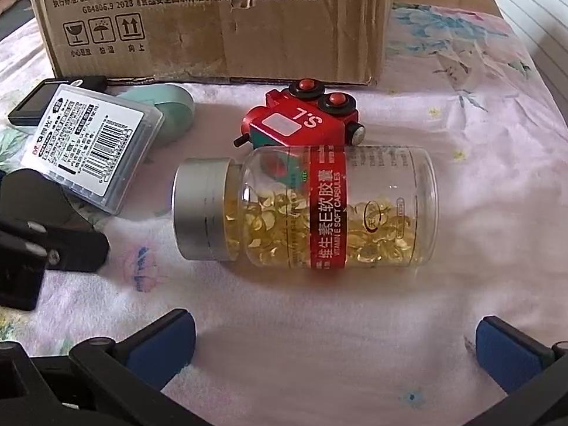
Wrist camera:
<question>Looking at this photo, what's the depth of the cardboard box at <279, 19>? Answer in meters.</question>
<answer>Approx. 0.24 m.</answer>
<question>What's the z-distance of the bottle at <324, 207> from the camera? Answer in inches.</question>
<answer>Approx. 6 in.</answer>
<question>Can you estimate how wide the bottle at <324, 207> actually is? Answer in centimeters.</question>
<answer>Approx. 4 cm.</answer>
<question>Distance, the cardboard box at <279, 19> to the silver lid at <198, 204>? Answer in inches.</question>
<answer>Approx. 6 in.</answer>
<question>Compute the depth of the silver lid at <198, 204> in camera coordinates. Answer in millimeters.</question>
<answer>Approx. 145 mm.</answer>
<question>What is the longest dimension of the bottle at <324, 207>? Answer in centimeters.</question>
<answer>Approx. 9 cm.</answer>
